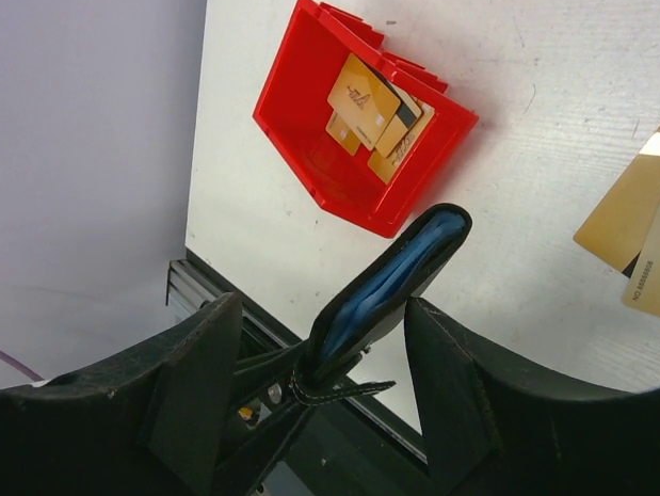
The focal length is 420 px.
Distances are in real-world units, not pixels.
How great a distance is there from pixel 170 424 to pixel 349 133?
0.37 meters

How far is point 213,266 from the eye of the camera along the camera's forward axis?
66.4 centimetres

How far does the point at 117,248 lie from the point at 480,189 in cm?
62.7

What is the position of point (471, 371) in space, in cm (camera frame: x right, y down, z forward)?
(2.7, 2.4, 8.0)

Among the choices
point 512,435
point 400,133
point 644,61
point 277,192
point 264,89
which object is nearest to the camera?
point 512,435

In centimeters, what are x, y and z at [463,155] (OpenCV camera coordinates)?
(10.5, -7.3, 32.9)

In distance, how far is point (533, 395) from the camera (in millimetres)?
59

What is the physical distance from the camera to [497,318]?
314mm

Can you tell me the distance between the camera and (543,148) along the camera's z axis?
28.3cm

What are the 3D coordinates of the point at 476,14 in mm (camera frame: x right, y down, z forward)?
(110, -176, 314)

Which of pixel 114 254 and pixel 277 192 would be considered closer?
pixel 277 192

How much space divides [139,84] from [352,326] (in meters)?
0.67

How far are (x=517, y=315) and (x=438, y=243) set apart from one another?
7.73 inches

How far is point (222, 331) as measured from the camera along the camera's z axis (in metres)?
0.12

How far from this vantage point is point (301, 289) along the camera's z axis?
19.50 inches

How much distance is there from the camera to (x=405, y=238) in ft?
0.48

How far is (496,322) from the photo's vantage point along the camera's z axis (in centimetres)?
31.5

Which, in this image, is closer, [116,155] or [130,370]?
[130,370]

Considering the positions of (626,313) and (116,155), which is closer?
(626,313)

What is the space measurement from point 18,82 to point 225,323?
0.64 meters

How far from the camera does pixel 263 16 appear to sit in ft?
1.72

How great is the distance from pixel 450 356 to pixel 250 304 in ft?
1.69

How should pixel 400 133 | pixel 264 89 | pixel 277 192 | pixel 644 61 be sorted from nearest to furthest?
pixel 644 61
pixel 400 133
pixel 264 89
pixel 277 192
